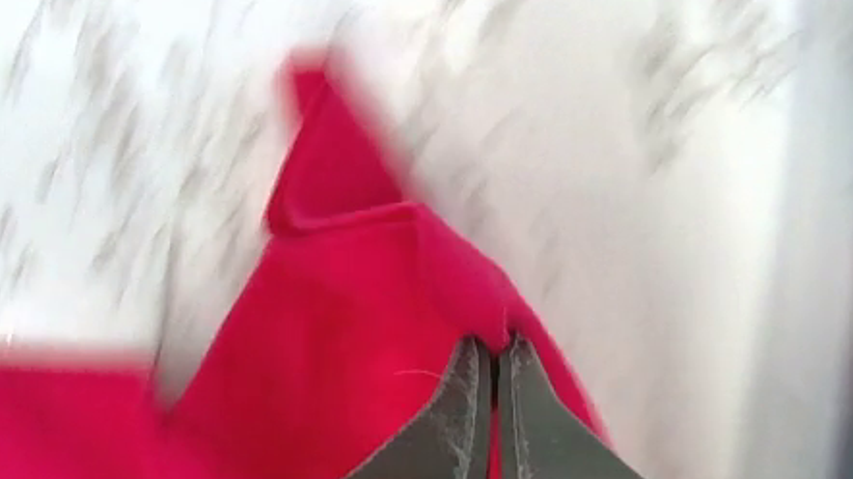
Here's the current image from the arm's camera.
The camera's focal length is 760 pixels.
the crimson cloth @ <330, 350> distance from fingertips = 9 cm
